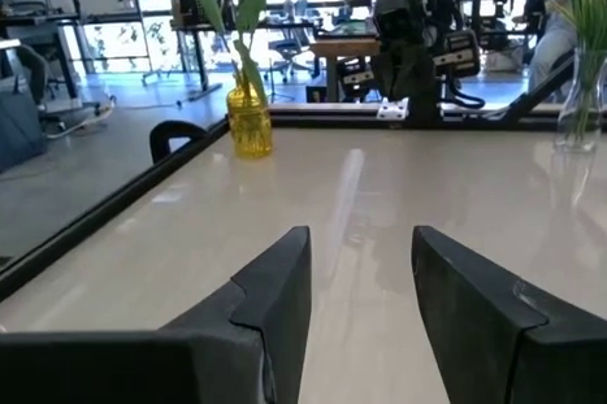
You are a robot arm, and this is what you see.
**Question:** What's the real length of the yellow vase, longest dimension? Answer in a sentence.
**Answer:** My estimate is 4.2 inches.

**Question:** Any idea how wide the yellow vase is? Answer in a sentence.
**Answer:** It's about 2.4 inches across.

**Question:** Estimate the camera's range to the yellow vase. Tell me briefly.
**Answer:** Depth: 25.2 inches.

